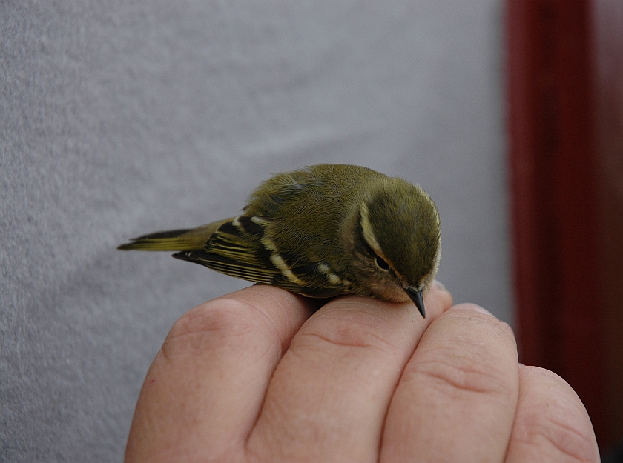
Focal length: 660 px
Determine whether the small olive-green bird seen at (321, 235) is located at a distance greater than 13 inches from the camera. No
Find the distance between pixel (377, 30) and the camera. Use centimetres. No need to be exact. I'd estimate 18 centimetres.
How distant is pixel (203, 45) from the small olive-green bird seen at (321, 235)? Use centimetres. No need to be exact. 5 centimetres
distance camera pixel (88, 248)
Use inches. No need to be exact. It's about 5 inches away.
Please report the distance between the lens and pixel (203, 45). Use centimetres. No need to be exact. It's roughly 15 centimetres from the lens.
